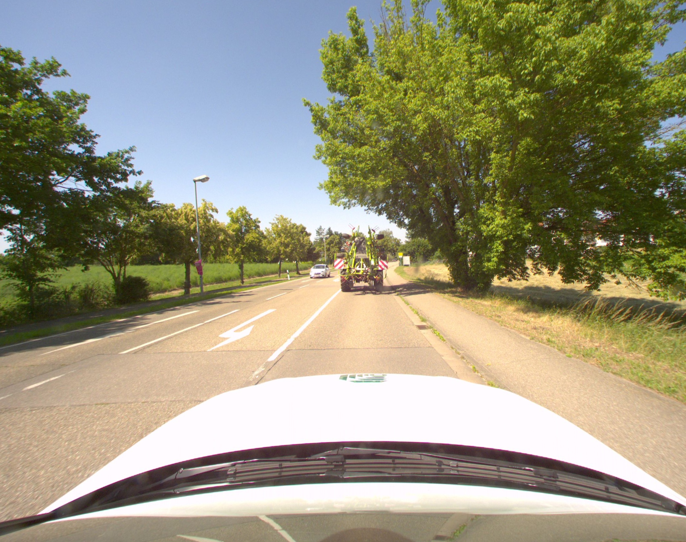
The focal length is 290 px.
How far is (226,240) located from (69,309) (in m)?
13.5

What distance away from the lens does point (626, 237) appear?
27.3ft

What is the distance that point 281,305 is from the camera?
11.5 metres

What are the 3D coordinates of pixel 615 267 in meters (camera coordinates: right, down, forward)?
(8.16, -0.10, 8.33)

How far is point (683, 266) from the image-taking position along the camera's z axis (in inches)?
270

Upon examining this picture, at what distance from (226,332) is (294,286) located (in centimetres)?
1384

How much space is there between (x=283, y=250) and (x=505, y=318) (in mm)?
34626

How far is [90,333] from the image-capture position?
7.57 m

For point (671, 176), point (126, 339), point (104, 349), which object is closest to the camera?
point (104, 349)

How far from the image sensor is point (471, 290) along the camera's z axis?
14.3 metres

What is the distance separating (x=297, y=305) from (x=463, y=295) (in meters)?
7.22

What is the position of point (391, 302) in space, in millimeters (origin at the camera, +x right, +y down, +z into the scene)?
(1935, 1194, 11470)

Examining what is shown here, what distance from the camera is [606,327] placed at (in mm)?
5674

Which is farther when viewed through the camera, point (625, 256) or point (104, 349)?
point (625, 256)

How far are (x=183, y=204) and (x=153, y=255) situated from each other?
4.43 meters

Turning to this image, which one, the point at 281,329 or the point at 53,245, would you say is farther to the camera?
the point at 53,245

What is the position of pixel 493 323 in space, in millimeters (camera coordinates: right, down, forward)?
(3437, 1170, 6538)

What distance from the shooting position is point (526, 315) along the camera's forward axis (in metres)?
8.21

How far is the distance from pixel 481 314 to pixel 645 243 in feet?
19.9

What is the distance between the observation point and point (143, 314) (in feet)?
34.3

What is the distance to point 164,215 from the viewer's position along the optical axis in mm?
20812

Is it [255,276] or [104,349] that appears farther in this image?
[255,276]

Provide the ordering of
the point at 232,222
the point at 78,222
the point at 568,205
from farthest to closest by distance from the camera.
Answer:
the point at 232,222 → the point at 78,222 → the point at 568,205
